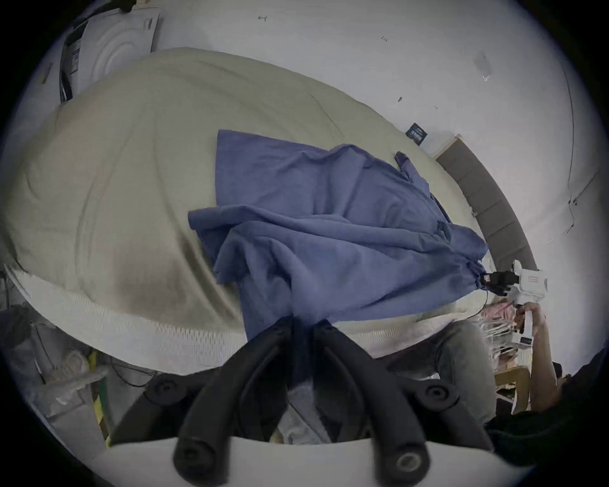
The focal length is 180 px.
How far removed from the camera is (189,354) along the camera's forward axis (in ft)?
0.367

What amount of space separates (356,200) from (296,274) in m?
0.158

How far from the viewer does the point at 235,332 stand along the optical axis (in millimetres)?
137

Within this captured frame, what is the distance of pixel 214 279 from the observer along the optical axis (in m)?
0.136

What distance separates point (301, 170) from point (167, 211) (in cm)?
16.8

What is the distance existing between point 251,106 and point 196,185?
22.4 centimetres

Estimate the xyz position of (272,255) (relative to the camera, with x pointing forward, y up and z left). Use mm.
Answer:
(136, -8, 25)

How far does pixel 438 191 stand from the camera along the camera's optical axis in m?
0.599

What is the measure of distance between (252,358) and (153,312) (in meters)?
0.112

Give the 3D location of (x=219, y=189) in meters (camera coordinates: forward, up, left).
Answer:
(0.166, 0.057, 0.087)

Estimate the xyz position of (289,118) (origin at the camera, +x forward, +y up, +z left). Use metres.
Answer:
(0.294, 0.246, 0.031)

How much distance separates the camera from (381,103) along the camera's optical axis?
870mm

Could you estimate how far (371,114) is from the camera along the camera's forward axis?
0.716m

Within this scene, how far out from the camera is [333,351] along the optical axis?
7.2 cm

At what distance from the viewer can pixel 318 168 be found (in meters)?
0.241

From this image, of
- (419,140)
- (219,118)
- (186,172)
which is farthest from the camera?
(419,140)

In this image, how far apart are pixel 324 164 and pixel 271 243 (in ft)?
0.566

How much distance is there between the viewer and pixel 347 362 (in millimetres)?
63

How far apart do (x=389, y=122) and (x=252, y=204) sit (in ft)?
3.728

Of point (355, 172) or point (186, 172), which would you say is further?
point (355, 172)

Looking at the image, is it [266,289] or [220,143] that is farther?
[220,143]

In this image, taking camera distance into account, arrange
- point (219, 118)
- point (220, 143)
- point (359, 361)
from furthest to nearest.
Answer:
point (219, 118)
point (220, 143)
point (359, 361)

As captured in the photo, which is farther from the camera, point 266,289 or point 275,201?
point 275,201
